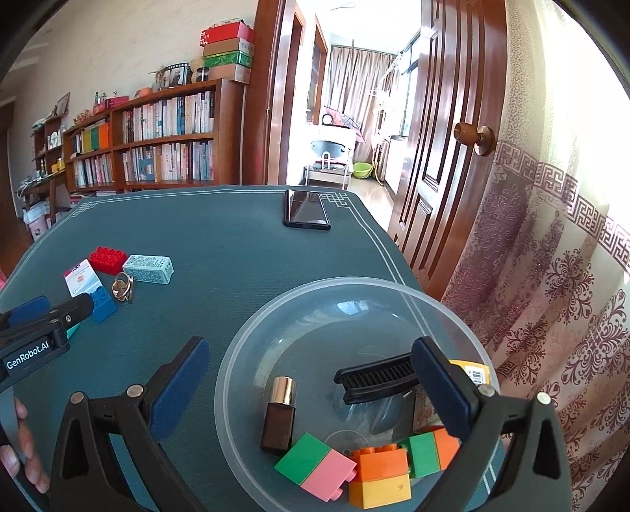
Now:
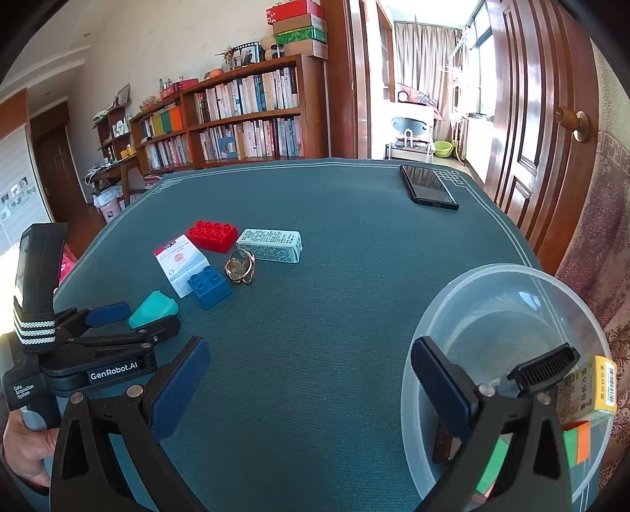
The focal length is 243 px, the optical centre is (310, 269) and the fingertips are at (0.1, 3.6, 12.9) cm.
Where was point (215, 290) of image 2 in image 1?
[103, 306]
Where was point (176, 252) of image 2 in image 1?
[79, 274]
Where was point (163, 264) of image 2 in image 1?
[69, 284]
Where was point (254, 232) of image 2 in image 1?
[136, 257]
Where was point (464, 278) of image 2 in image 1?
[291, 293]
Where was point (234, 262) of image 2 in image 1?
[118, 283]
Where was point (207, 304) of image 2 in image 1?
[99, 319]
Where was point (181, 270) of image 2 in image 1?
[81, 290]
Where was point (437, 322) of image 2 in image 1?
[255, 334]
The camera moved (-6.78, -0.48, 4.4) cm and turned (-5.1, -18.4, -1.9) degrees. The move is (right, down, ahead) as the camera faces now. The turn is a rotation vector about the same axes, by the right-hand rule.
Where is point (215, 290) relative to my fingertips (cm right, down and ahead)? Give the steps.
Same point in image 1: (103, 306)
Lens distortion: too large to triangulate
Depth by eye ≈ 21.0 cm
Right of the camera ≈ -8.7 cm
Down from the camera ≈ 1.9 cm
From the fingertips = (right, down, depth) − fingertips = (-8.7, 1.9, 21.0) − (0.1, 3.6, 12.9) = (-8.8, -1.7, 8.1) cm
Is that point where the fingertips would close? no
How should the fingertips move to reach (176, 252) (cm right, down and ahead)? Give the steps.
Same point in image 1: (79, 274)
Lens distortion: too large to triangulate
Depth by eye ≈ 24.0 cm
Right of the camera ≈ -14.9 cm
Down from the camera ≈ -1.9 cm
From the fingertips = (right, down, depth) − fingertips = (-14.9, -1.9, 24.0) − (0.1, 3.6, 12.9) = (-15.0, -5.5, 11.1) cm
Is that point where the fingertips would close? no
